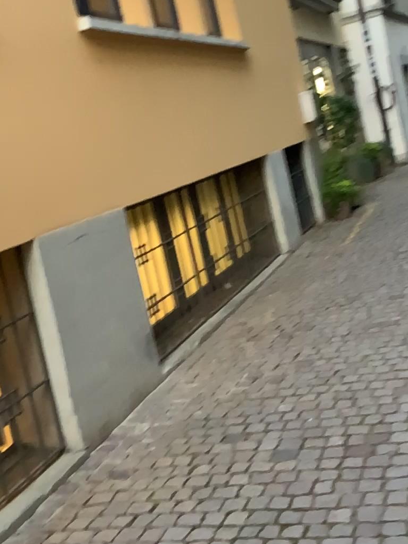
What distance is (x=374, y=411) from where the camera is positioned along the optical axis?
12.6 ft

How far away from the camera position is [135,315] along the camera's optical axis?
16.2ft

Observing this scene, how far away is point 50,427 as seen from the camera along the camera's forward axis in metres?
4.13

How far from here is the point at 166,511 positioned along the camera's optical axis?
131 inches

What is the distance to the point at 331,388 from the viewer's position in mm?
4258

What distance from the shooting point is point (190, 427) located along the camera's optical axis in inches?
164

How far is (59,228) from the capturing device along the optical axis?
4.25 m

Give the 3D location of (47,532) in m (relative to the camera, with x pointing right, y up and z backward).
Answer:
(-0.58, -0.96, -3.39)

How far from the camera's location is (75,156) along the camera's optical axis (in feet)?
14.8

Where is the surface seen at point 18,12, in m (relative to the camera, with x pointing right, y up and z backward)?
(-0.92, 1.28, -4.17)

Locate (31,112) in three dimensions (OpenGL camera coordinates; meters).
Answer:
(-0.84, 0.78, -4.14)

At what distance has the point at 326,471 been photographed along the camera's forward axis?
3.34 metres
